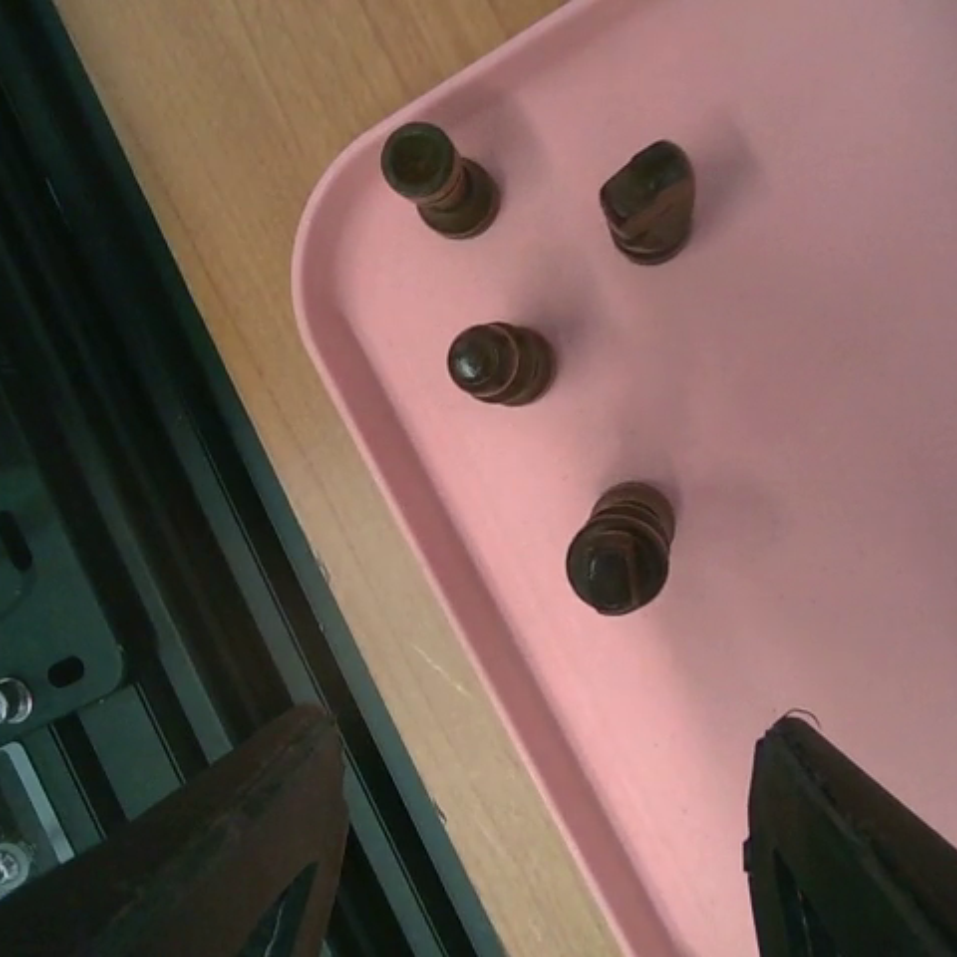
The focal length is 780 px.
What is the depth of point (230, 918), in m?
0.065
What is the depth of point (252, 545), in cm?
19.3
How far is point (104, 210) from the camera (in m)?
0.190
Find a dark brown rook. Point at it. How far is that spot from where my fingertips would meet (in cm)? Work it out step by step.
Where the fingertips would meet: at (554, 753), depth ≈ 9.5 cm
Dark brown rook: at (453, 194), depth ≈ 14.8 cm
Ahead = object depth - fingertip depth = 14.8 - 9.5 = 5.3 cm
Right of the fingertips ≈ -1.9 cm
Down from the fingertips ≈ -8.8 cm
Straight-line distance = √(ahead² + right² + down²) = √(5.3² + (-1.9)² + (-8.8)²) = 10.4 cm
